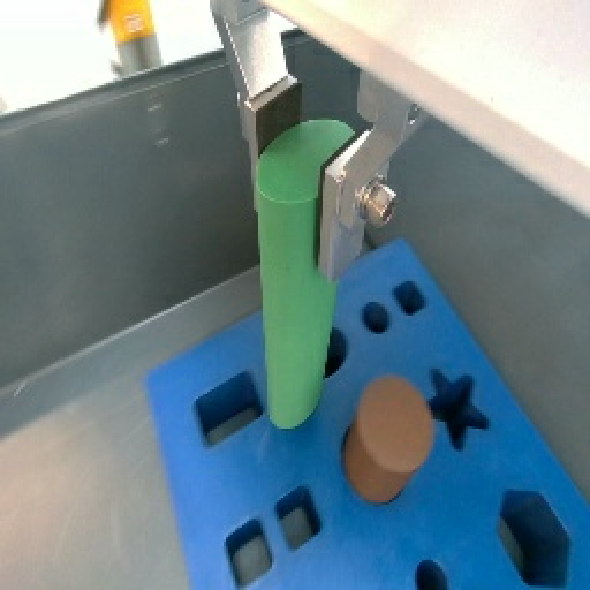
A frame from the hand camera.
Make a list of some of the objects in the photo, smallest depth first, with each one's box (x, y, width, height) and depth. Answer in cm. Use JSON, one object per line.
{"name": "brown cylinder", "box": [343, 376, 90, 126], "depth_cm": 18.7}
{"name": "blue shape sorting board", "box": [148, 242, 442, 348], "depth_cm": 21.7}

